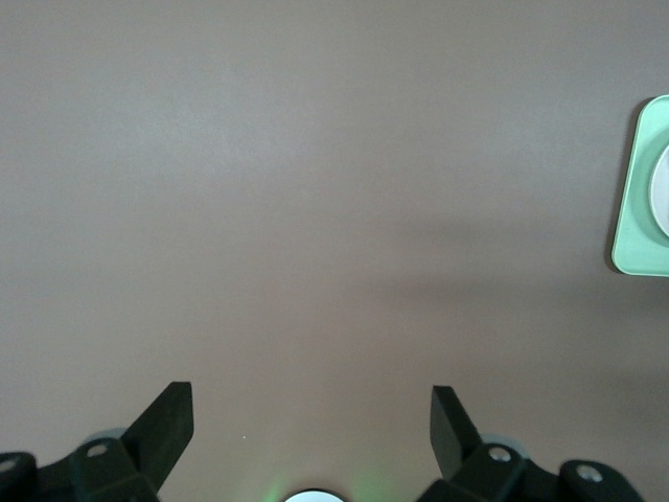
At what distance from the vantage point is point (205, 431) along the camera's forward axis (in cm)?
69.3

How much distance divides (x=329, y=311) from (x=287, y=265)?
0.100 metres

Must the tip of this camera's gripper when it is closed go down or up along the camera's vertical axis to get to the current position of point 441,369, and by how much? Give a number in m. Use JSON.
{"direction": "down", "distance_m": 0.127}

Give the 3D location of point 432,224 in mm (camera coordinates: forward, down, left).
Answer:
(623, -48, -145)

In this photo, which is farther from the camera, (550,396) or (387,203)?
(550,396)

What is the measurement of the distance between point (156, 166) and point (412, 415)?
22.63 inches

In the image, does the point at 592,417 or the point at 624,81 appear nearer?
the point at 624,81

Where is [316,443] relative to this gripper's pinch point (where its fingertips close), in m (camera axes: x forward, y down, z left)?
(0.532, 0.263, 0.027)

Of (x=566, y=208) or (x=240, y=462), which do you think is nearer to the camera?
(x=566, y=208)

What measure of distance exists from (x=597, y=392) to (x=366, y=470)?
414 mm

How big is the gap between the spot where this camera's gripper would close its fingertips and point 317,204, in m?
0.476

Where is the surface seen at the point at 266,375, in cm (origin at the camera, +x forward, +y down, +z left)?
(67.2, 20.0, 11.9)

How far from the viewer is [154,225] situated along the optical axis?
2.053ft

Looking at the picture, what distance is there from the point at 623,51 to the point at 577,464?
0.683 m

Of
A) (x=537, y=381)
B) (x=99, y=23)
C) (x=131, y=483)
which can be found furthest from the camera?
(x=537, y=381)

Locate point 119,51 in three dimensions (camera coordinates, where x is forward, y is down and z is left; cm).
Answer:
(57.8, -29.3, 31.4)

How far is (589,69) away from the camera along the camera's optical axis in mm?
580

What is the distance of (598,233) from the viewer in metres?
0.625

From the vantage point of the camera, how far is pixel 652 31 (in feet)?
1.873

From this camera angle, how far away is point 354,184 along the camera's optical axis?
24.10 inches

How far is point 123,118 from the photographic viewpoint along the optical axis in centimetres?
59.6

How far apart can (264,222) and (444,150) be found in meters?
0.292

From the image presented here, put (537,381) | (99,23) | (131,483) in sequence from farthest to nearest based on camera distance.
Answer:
(537,381)
(99,23)
(131,483)

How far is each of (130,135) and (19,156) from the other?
0.173 m

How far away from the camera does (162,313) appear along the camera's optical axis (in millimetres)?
653

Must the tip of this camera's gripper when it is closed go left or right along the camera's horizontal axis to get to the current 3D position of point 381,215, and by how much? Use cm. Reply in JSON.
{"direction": "right", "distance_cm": 7.6}

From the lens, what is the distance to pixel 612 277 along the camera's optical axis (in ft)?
2.095
